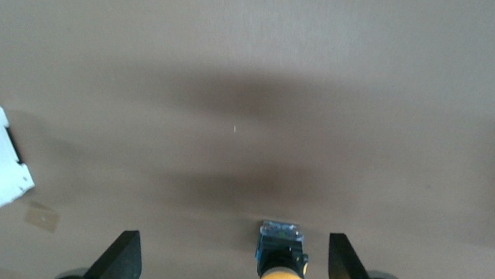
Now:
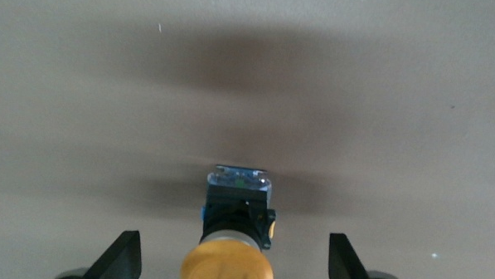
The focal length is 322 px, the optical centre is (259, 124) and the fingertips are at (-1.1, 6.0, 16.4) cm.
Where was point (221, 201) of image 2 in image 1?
[271, 247]
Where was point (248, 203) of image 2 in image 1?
[290, 249]
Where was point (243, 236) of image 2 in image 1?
[289, 270]
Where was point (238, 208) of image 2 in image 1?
[284, 252]
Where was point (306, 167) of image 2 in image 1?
[329, 223]
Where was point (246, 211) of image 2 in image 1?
[290, 255]
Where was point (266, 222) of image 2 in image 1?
[302, 263]
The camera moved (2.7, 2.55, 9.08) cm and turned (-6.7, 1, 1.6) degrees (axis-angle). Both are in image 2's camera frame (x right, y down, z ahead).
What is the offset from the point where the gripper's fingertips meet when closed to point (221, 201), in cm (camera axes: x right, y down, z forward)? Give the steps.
Same point in image 1: (271, 247)
Lens distortion: small
Without the rotation = (271, 247) rotated by (6.7, -1, -1.6) degrees = (268, 205)
Disparity in x = 268 - 221 = 47 px
Pixels from centre = 268 - 259 = 9 px
Depth = (focal length * move right - pixels from centre * move ahead) / disparity = (322 * 2.7 - 9 * 9.08) / 47 = (869.4 - 81.72) / 47 = 787.68 / 47 = 16.8 cm
Right of the camera = (x - centre x) * depth / focal length = (221 - 259) * 16.8 / 322 = -2.0 cm
Down from the camera = (y - centre y) * depth / focal length = (201 - 124) * 16.8 / 322 = 4.0 cm
From the fingertips = (right, down, depth) - fingertips = (-2.0, 4.0, 16.8) - (-1.1, 6.0, 16.4) = (-0.9, -2.0, 0.4) cm
Is that point where the fingertips would close? no
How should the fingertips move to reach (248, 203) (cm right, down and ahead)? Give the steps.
Same point in image 1: (290, 249)
Lens distortion: small
Without the rotation = (290, 249) rotated by (6.7, -1, -1.6) degrees = (286, 206)
Disparity in x = 286 - 248 = 38 px
Pixels from centre = 286 - 259 = 27 px
Depth = (focal length * move right - pixels from centre * move ahead) / disparity = (322 * 2.7 - 27 * 9.08) / 38 = (869.4 - 245.16) / 38 = 624.24 / 38 = 16.4 cm
Right of the camera = (x - centre x) * depth / focal length = (248 - 259) * 16.4 / 322 = -0.6 cm
Down from the camera = (y - centre y) * depth / focal length = (203 - 124) * 16.4 / 322 = 4.0 cm
From the fingertips = (right, down, depth) - fingertips = (-0.6, 4.0, 16.4) - (-1.1, 6.0, 16.4) = (0.5, -2.0, 0.0) cm
Is that point where the fingertips would close? no
